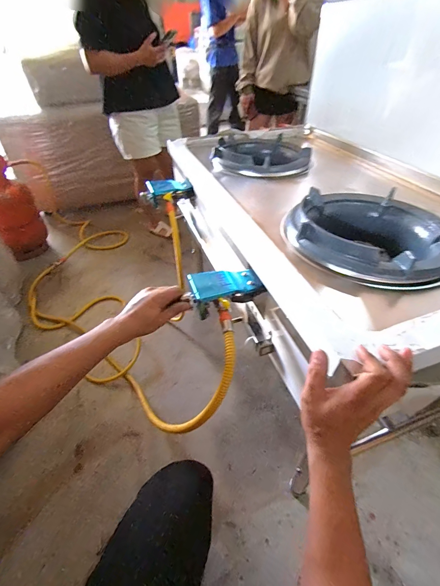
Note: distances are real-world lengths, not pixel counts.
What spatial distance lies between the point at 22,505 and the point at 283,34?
8.414 ft

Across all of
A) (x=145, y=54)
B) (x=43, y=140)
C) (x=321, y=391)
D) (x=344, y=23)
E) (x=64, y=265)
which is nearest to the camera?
(x=321, y=391)

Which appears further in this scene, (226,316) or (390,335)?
(226,316)

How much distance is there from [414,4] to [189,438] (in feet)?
4.994

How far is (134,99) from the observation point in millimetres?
1472

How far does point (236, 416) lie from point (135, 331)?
2.193ft

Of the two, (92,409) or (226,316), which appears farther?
(92,409)

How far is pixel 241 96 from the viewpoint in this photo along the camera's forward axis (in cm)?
217.8

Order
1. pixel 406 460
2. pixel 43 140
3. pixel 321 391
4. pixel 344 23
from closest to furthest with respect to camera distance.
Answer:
pixel 321 391
pixel 406 460
pixel 344 23
pixel 43 140

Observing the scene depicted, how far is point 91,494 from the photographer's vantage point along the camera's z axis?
34.91 inches

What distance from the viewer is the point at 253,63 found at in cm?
196.8

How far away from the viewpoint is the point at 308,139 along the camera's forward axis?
1242 millimetres

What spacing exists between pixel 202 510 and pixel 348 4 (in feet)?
5.168

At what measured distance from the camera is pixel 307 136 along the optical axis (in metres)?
1.252

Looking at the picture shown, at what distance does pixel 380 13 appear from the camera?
95.6cm

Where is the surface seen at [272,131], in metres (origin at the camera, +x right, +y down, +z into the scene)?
(0.231, -0.707, 1.282)

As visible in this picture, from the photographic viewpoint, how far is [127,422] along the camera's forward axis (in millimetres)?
1029

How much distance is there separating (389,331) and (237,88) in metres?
2.259

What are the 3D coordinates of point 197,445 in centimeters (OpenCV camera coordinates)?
(-7.5, 50.1, 96.0)

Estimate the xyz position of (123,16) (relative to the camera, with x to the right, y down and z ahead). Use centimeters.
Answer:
(-40.6, -117.0, 124.1)

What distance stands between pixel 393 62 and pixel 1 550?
1873mm

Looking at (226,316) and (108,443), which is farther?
(108,443)

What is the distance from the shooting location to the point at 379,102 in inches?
42.92
